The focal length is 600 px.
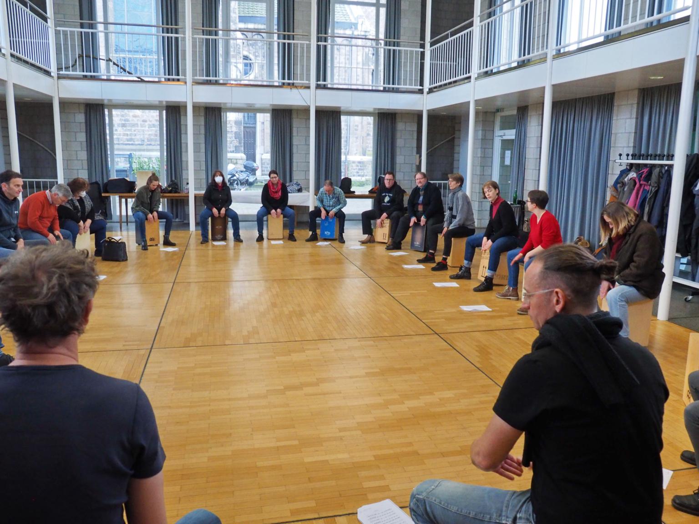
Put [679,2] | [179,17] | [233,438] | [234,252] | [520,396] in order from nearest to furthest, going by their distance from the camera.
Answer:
[520,396], [233,438], [679,2], [234,252], [179,17]

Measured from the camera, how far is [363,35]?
13.8m

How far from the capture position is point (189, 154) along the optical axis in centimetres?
1057

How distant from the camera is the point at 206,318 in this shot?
5367 mm

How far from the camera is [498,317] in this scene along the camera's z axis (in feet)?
18.4

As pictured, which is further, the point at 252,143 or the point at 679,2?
the point at 252,143

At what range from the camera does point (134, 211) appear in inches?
365

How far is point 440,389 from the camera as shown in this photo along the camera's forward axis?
3.82 m

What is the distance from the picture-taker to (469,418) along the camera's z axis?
3408 mm

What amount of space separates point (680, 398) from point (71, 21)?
1220 cm

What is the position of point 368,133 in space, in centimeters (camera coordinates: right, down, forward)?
(43, -295, 1384)

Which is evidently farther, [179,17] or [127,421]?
[179,17]

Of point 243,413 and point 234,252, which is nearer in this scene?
point 243,413

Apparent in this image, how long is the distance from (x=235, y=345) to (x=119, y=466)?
11.2 feet

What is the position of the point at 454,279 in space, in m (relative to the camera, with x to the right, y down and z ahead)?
(1.27, 0.21, 7.29)

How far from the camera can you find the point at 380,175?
13.0m

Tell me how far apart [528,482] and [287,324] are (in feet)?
9.41

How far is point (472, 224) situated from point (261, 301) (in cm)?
324

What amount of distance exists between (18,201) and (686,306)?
22.3 feet

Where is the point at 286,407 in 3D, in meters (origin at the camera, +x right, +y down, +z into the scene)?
(-0.37, 0.85, 3.52)

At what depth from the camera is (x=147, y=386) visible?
3781 millimetres

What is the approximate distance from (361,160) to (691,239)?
8.53 metres

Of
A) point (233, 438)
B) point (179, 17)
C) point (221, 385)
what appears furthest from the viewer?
point (179, 17)
